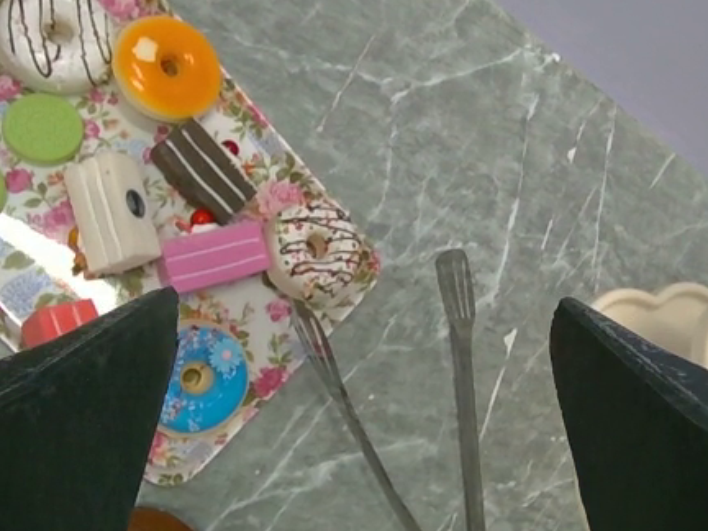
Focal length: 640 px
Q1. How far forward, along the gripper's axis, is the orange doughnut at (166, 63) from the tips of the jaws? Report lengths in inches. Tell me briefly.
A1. 10.5in in the pointing direction.

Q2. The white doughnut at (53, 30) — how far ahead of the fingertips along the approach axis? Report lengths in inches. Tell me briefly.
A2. About 10.1in.

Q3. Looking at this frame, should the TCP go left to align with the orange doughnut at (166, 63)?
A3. Yes

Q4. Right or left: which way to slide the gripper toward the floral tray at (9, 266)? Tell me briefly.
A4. Hmm, left.

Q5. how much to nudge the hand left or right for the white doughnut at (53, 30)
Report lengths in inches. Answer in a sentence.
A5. I'd say 7.9in to the left.

